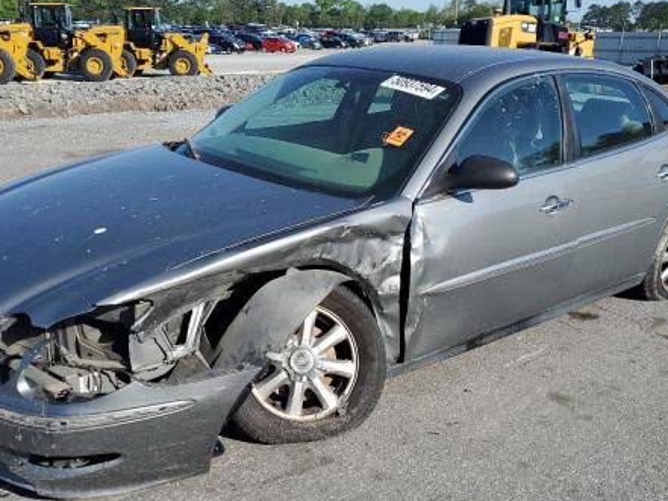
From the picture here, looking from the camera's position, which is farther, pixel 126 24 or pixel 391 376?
pixel 126 24

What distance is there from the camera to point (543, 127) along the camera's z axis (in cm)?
403

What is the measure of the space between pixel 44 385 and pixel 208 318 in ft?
2.07

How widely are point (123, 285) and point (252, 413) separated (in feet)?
2.54

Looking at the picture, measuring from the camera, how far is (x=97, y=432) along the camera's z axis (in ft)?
8.51

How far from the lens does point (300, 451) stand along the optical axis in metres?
3.23

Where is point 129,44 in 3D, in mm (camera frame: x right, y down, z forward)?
(-6423, -6462, 24933)

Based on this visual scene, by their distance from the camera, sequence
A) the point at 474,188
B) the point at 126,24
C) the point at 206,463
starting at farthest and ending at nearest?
the point at 126,24 → the point at 474,188 → the point at 206,463

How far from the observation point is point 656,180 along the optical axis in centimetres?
463

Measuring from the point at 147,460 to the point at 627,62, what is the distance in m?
37.6

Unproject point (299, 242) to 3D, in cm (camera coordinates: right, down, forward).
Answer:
(-14, -3, 307)

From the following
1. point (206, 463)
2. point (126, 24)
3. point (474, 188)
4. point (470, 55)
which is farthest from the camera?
point (126, 24)

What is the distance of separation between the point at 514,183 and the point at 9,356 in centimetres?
217

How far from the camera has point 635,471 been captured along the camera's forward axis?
3214 mm

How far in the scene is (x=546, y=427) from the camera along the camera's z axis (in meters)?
3.55

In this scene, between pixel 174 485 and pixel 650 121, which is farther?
pixel 650 121

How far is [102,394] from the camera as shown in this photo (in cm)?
265

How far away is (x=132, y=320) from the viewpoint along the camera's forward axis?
2.74 meters

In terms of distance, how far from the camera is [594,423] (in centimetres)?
360

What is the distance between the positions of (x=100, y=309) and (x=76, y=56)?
75.6 ft

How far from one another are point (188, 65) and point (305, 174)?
76.9ft

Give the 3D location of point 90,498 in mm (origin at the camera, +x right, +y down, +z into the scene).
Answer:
(-871, 888, 2790)
